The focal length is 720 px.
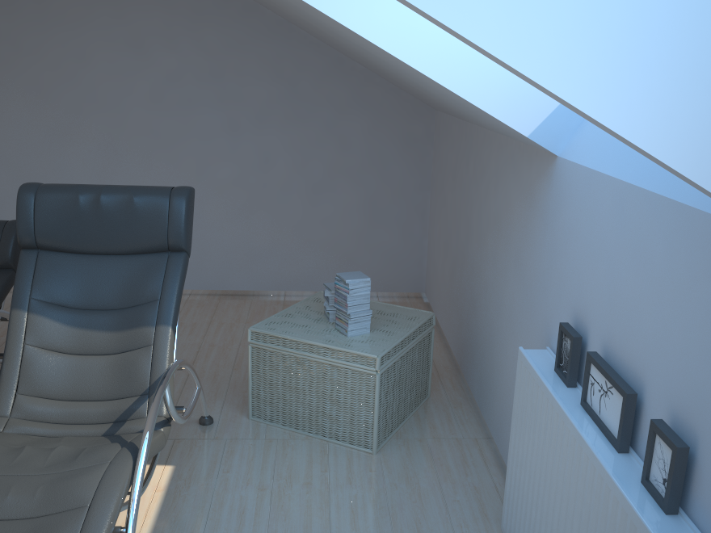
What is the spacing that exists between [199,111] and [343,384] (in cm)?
281

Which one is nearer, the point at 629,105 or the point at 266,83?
the point at 629,105

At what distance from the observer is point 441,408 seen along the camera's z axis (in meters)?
3.94

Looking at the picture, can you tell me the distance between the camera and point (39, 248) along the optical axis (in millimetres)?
3154

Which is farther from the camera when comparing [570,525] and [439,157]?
[439,157]

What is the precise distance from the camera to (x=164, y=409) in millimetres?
2893

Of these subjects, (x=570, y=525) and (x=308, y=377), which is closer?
(x=570, y=525)

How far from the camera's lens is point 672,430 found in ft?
5.67

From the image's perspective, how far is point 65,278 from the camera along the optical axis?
10.2ft

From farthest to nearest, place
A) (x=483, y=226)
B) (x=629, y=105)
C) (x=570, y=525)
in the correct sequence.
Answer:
(x=483, y=226), (x=570, y=525), (x=629, y=105)

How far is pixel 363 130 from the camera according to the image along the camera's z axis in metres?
5.46

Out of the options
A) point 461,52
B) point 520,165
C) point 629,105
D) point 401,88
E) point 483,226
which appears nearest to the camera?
point 629,105

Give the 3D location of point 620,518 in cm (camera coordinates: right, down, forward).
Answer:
(67, 63, 178)

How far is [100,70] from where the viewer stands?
526 centimetres

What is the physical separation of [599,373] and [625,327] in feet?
0.55

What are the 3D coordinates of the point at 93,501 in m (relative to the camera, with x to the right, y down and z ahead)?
(-0.78, 0.70, 2.15)

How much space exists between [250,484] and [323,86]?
10.4 feet

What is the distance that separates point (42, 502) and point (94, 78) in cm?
385

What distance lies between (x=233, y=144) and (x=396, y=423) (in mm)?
2733

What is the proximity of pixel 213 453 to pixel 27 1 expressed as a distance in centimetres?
362

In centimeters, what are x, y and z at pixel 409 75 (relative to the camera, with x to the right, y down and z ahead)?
(24, -84, 314)

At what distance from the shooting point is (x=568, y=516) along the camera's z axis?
2.14 m

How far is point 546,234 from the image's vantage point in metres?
2.78
